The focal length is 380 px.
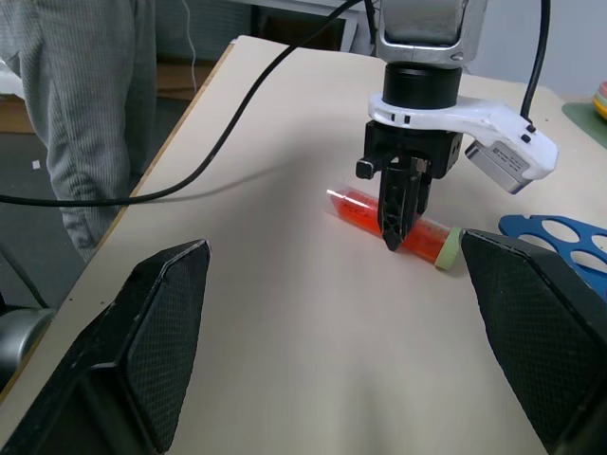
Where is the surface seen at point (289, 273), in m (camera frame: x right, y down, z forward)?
(-0.006, 0.032, 0.256)

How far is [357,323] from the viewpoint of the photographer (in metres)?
0.23

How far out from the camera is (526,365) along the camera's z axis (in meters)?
0.07

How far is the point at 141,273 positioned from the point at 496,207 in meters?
0.35

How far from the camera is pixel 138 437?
0.202 feet

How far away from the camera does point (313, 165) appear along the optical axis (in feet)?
1.19

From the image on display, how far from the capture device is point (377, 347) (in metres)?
0.22

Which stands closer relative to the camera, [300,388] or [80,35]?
[300,388]

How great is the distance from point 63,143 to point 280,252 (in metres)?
0.60

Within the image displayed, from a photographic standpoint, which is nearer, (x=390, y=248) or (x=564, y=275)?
(x=564, y=275)

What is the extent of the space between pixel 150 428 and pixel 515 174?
0.23 m

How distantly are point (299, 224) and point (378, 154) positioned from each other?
3.36 inches

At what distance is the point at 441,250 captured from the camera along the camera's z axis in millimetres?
267

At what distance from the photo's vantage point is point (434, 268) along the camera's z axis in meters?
0.28

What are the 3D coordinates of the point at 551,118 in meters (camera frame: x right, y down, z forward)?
(0.380, -0.161, 0.557)

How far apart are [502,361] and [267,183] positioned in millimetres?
269

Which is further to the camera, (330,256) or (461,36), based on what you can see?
(330,256)

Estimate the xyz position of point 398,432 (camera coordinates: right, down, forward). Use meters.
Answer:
(0.050, 0.104, 0.187)

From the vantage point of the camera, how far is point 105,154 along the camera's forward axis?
71.1 cm

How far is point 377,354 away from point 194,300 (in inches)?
6.32

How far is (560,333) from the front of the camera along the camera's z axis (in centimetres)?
6.3

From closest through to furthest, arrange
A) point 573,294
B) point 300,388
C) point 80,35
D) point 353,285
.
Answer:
point 573,294 → point 300,388 → point 353,285 → point 80,35

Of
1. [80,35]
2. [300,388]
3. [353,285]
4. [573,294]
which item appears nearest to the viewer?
[573,294]
